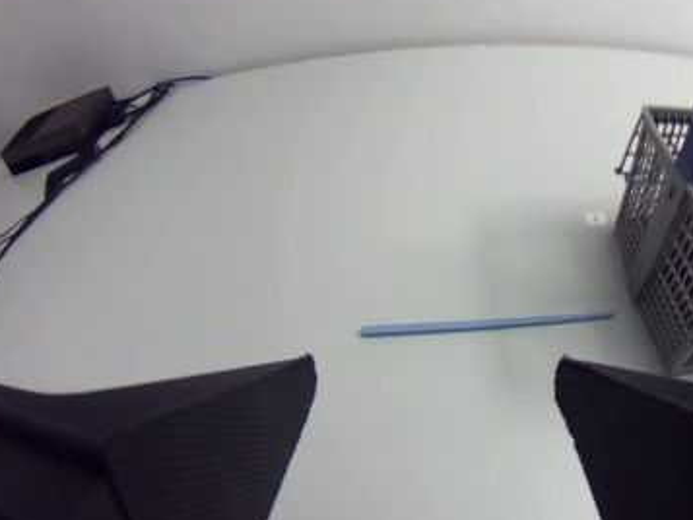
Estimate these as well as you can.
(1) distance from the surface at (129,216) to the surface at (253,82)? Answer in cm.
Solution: 28.4 centimeters
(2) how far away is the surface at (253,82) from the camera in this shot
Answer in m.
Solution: 0.618 meters
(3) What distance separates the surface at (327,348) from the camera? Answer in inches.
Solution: 12.0 inches
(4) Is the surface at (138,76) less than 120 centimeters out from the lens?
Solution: yep
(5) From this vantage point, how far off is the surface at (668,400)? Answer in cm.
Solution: 5.8 centimeters
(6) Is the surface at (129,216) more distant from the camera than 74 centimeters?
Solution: nope
